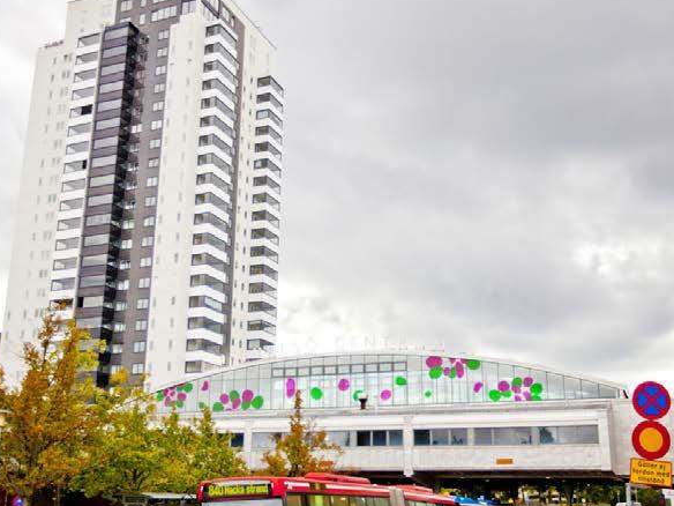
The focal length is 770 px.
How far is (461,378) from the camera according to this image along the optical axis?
189ft

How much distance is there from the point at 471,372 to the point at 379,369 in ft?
24.8

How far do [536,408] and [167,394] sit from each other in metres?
32.3

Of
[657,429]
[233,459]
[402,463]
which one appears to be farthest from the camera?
[402,463]

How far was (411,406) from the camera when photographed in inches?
2168

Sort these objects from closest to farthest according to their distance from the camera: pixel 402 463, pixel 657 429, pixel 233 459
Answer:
pixel 657 429
pixel 233 459
pixel 402 463

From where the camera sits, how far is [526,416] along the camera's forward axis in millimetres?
50613

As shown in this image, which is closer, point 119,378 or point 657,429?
point 657,429

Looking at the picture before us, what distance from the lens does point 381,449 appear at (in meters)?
53.9

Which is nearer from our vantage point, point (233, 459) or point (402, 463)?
point (233, 459)

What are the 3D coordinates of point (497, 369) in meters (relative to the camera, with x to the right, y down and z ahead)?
(11.90, 8.63, 56.95)

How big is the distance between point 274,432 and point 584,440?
22199mm

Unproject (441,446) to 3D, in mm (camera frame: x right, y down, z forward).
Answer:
(7124, 13234, 52291)

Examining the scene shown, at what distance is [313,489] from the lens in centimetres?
2195

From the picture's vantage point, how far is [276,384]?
62.9 metres

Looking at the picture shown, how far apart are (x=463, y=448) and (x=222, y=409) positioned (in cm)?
2180

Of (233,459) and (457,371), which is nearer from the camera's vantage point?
(233,459)

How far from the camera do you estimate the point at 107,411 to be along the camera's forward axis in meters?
30.0

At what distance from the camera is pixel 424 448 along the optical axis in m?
52.7

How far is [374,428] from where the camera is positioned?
54.7 meters

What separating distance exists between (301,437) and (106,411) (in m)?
20.3

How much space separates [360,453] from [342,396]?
726 centimetres

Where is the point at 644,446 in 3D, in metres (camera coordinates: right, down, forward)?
(4.46, 2.81, 11.16)
